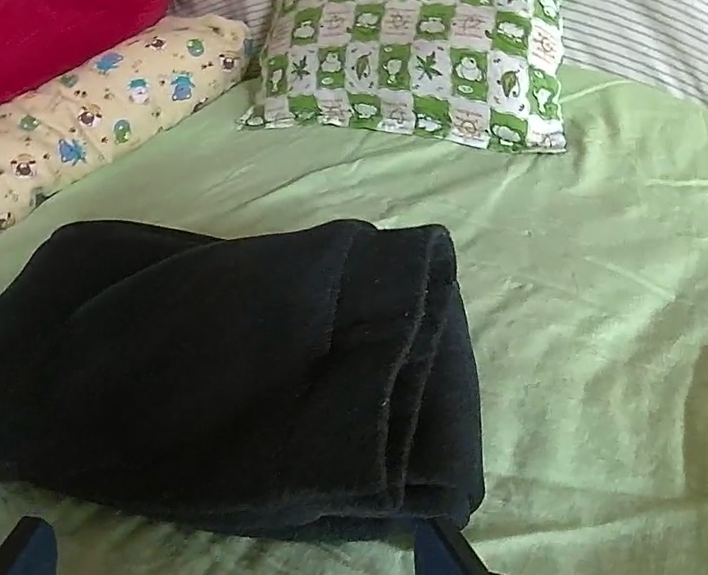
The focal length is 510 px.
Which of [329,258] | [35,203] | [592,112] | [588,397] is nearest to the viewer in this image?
[329,258]

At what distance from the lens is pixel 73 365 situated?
17.4 centimetres

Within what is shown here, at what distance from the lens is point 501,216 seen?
341mm

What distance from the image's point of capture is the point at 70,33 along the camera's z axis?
487 mm

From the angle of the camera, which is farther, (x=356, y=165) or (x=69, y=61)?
(x=69, y=61)

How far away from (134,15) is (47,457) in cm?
61.0

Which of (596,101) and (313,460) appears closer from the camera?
(313,460)

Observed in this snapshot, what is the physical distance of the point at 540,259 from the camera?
0.299m

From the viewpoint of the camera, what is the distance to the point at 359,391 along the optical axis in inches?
5.70

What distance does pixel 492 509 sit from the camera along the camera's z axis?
173 millimetres

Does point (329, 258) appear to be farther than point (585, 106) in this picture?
No

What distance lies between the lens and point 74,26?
0.490 metres

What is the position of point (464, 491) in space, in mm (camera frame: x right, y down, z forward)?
(38, 64, 152)

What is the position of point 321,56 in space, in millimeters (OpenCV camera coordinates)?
(-21, -239, 482)

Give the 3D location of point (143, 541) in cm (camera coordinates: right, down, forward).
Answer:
(-7.9, 9.7, 16.4)

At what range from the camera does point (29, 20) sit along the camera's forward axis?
1.476 feet

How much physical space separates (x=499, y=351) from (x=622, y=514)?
98 mm

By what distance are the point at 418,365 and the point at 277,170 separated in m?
0.304

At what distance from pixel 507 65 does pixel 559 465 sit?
0.342 meters

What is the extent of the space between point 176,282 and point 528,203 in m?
0.267

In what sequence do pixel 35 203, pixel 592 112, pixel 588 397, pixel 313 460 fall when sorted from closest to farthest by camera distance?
pixel 313 460 < pixel 588 397 < pixel 592 112 < pixel 35 203

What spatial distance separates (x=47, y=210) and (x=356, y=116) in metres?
0.336

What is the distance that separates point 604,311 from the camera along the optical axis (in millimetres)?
260
